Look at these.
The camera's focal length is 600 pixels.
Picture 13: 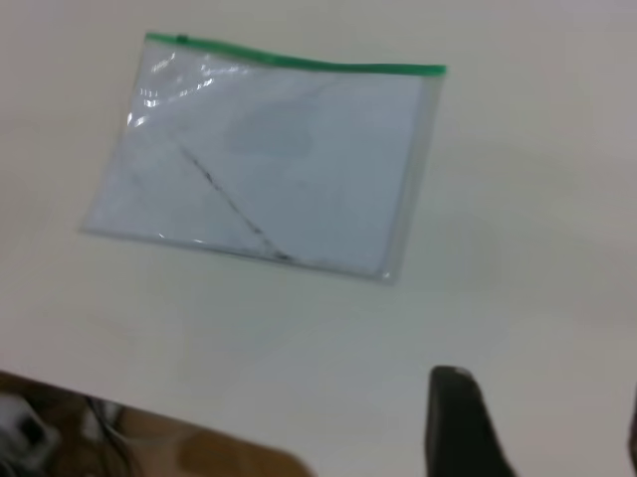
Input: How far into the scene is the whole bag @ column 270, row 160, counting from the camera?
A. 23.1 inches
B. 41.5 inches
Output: A
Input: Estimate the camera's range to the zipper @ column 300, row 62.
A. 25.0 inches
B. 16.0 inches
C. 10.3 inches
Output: A
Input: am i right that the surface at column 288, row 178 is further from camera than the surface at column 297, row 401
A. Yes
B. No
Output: A
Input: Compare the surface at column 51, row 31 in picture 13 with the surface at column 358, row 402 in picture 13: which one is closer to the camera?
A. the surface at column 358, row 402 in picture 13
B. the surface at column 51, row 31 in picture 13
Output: A
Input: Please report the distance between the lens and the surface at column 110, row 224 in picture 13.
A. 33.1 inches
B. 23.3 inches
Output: B
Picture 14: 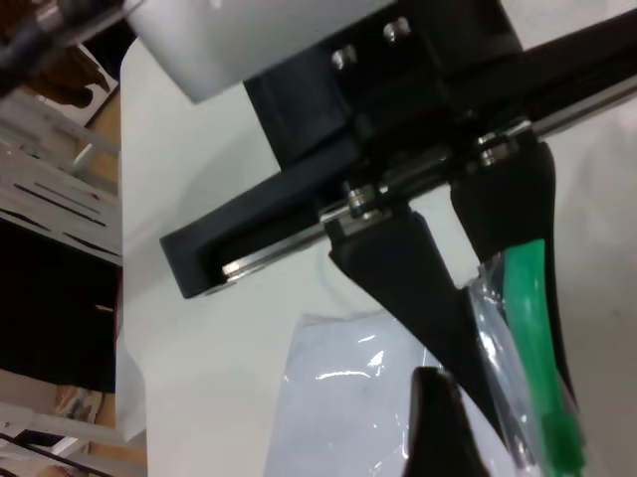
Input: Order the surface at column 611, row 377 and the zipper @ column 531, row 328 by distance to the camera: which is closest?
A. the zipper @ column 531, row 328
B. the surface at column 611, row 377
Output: A
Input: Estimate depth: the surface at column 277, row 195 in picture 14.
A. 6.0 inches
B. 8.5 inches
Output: A
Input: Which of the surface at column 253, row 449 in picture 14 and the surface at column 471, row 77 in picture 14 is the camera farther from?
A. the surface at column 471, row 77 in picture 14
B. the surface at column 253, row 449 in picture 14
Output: B
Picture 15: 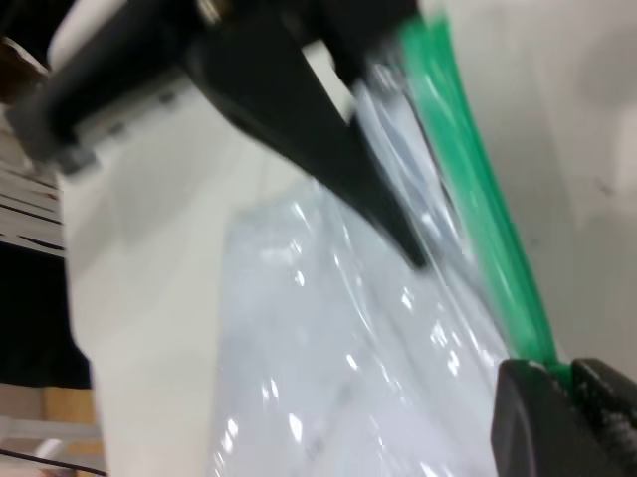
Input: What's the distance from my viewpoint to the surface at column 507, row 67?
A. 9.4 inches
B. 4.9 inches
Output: A
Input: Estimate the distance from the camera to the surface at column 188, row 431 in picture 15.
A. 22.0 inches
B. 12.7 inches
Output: B
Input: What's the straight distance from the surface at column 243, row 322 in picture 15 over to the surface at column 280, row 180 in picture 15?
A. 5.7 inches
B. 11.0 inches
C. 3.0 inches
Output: C
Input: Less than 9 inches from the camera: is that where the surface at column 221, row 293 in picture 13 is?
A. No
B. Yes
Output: A
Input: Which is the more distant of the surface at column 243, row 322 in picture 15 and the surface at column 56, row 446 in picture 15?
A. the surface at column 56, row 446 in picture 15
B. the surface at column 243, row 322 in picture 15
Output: A
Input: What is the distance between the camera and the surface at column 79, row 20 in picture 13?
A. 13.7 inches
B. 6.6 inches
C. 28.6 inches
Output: C
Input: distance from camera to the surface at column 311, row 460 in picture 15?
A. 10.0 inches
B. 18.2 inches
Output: A
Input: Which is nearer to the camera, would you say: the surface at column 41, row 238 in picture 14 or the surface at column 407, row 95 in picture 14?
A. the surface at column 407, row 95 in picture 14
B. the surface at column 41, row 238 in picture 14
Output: A
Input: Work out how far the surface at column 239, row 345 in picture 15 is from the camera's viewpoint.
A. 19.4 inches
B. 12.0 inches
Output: B
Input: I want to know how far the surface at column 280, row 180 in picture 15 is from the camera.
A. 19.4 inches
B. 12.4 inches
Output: B
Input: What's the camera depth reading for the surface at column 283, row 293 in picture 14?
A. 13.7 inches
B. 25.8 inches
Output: A
